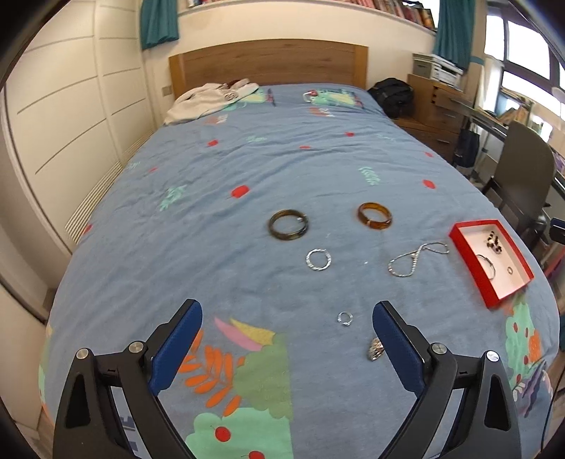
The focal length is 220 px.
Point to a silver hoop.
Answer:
(318,259)

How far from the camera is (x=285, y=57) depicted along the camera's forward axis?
1.202 metres

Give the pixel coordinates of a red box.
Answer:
[474, 272]

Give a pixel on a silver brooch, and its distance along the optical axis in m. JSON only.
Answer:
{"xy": [375, 348], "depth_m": 0.262}

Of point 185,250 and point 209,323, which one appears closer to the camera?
point 209,323

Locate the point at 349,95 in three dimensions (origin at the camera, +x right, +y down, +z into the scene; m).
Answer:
(0.407, -0.945, 1.148)

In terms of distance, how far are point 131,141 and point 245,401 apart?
1654 mm

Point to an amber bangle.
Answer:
(375,215)

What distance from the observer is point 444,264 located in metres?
0.343

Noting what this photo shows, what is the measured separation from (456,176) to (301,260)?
28.76 inches

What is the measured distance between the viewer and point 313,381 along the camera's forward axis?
0.237 m

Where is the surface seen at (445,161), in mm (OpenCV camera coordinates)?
(695, -350, 723)

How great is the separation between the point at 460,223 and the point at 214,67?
1777mm

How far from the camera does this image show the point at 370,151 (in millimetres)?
675

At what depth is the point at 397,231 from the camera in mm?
405

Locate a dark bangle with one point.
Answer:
(288, 225)

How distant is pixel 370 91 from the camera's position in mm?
1405

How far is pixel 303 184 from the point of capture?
0.513 meters

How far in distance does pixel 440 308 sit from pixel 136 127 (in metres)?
1.895

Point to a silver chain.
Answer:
(414, 257)

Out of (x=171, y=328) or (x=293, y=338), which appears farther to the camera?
(x=293, y=338)

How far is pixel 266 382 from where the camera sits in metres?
0.236

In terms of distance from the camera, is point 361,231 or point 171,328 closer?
point 171,328
